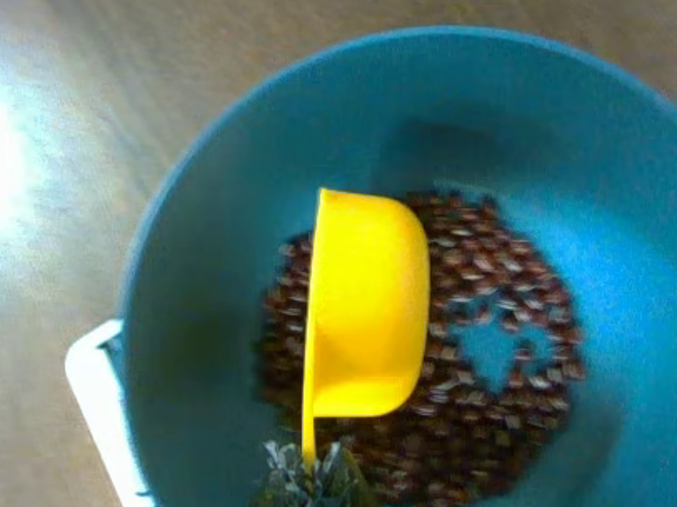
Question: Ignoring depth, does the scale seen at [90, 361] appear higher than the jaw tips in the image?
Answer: yes

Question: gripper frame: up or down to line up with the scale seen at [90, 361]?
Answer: down

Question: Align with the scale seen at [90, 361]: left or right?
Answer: left

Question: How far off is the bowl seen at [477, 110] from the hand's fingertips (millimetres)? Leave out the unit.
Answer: 123

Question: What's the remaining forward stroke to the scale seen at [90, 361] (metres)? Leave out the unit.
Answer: 0.132

